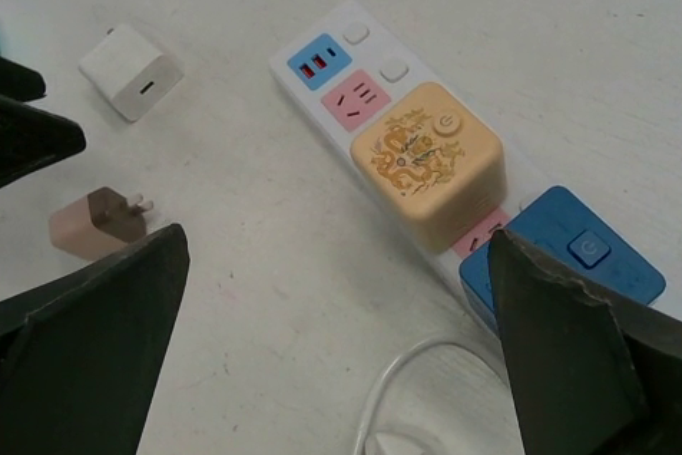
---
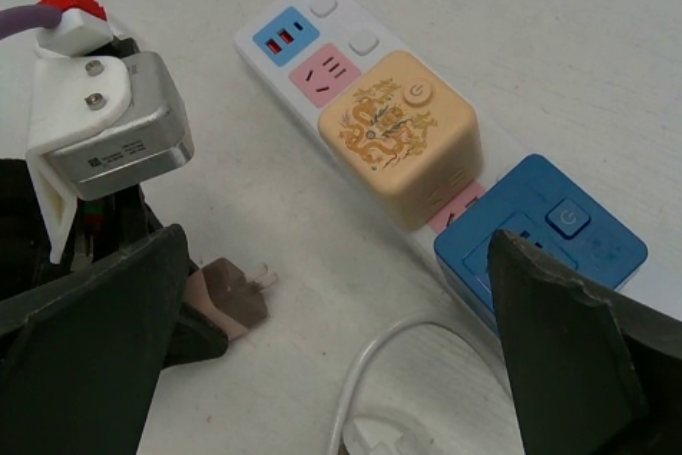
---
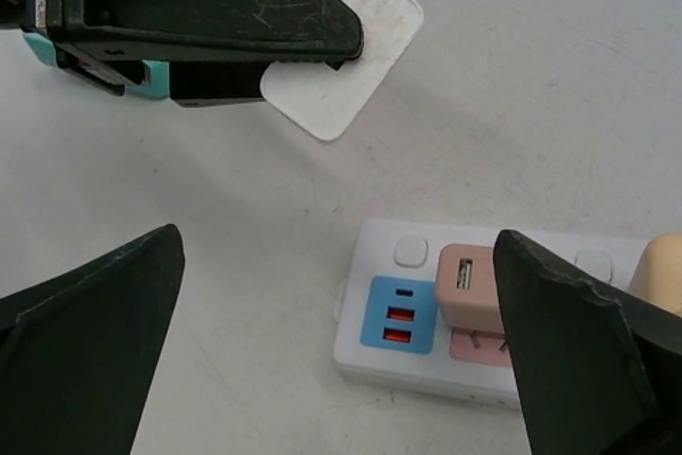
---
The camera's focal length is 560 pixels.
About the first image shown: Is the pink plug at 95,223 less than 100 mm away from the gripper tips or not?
no
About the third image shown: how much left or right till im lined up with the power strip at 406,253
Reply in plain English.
28 mm to the right to line up with the power strip at 406,253.
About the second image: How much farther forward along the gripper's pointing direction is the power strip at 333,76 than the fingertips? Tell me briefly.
179 mm forward.
